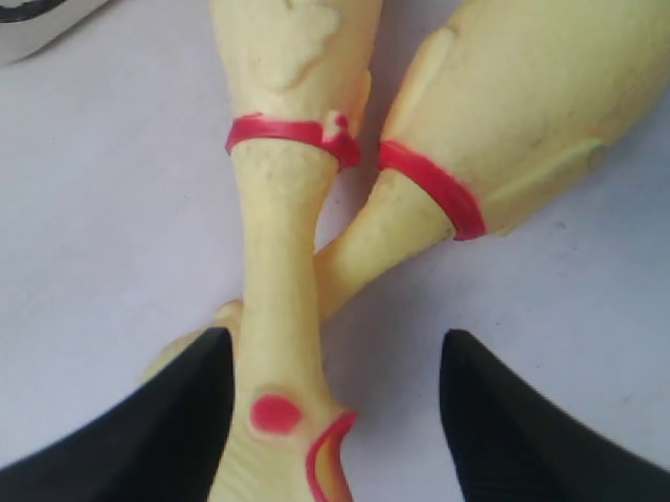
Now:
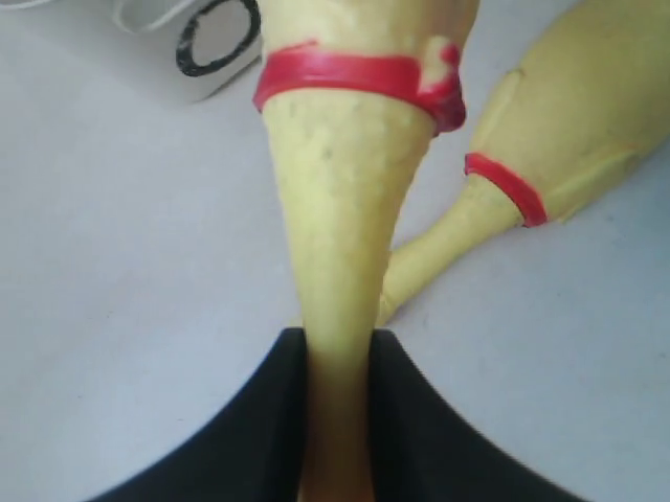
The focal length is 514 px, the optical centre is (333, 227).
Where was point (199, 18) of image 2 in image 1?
out of view
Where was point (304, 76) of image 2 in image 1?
moved
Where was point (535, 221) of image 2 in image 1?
[470, 233]
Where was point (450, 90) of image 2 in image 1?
moved
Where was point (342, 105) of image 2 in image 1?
moved
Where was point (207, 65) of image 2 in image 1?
[18, 7]
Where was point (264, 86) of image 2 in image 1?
moved
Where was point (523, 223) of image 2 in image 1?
[455, 236]
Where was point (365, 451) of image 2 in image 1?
moved
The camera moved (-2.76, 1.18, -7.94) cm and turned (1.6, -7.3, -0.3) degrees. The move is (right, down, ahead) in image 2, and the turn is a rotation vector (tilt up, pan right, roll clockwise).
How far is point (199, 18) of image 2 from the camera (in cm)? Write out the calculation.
In image 1: out of view, so can't triangulate
Estimated depth ≈ 28.3 cm
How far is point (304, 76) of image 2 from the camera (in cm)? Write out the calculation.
In image 1: it moved, so can't triangulate
Estimated depth ≈ 9.7 cm
